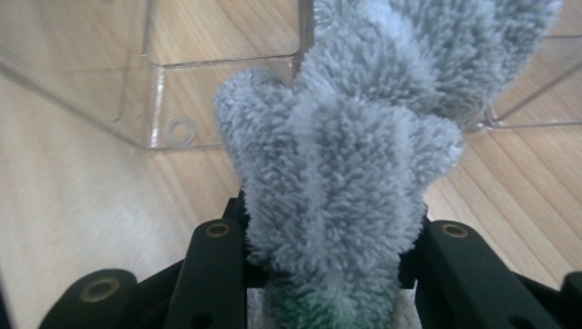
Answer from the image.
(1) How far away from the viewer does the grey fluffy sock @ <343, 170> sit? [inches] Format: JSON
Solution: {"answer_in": 2.6}
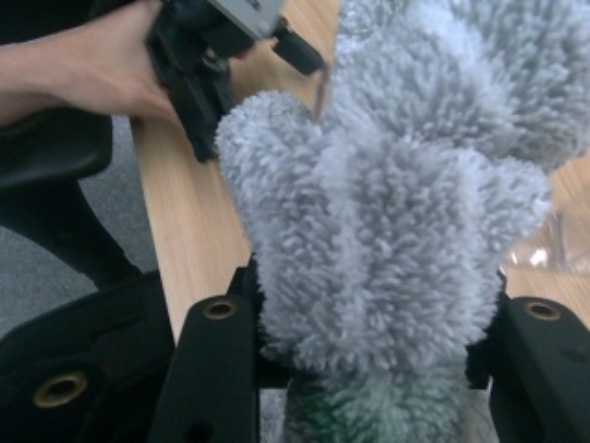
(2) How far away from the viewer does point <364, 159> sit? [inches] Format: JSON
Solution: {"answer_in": 2.6}
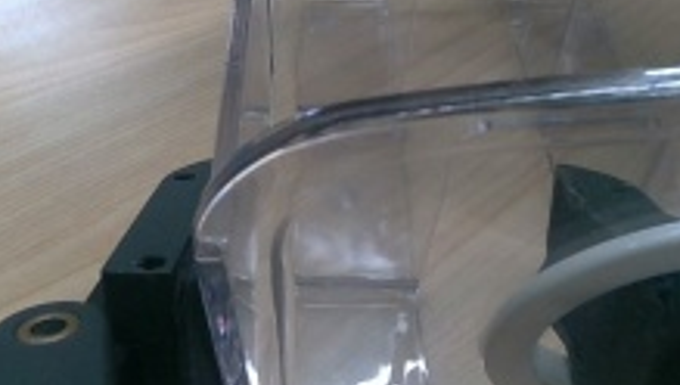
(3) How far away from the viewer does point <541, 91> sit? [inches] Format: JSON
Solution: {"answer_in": 2.8}
